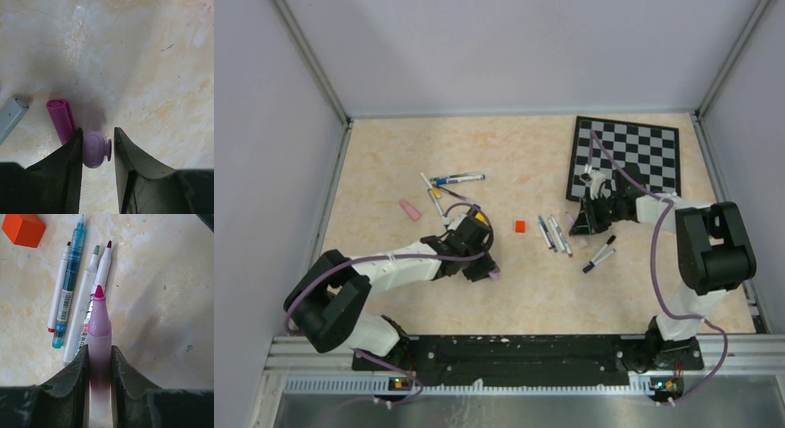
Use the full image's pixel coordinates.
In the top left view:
**Question:** Robot, how far are your fingertips from the purple cap at pixel x=96, y=150? Use a full sentence.
**Answer:** Distance from the claw tips to the purple cap at pixel x=96, y=150 is estimated at 23 mm.

